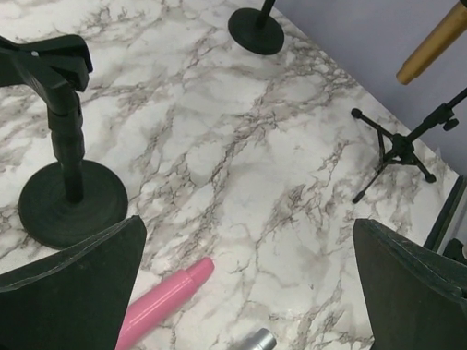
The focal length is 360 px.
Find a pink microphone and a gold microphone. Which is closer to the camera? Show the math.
Pink microphone: pixel (166, 296), depth ≈ 37.2 cm
Gold microphone: pixel (460, 18), depth ≈ 45.4 cm
Depths: 37.2 < 45.4
Closer: pink microphone
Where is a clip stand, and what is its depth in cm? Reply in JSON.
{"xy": [74, 198], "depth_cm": 38.3}
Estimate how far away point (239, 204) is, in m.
0.491
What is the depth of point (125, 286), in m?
0.129
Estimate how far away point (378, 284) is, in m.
0.118
